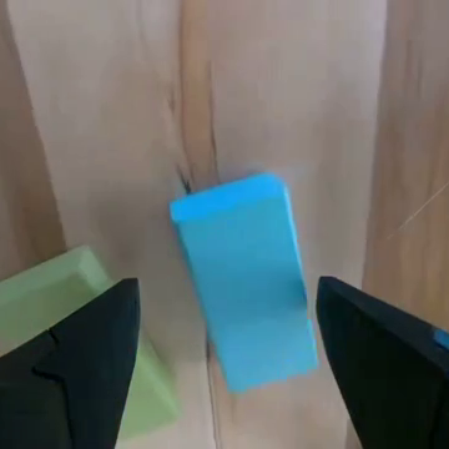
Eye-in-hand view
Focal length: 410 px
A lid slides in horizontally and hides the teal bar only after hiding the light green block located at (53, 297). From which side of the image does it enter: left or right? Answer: Left
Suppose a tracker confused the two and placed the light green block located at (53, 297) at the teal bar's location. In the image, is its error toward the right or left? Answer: Right
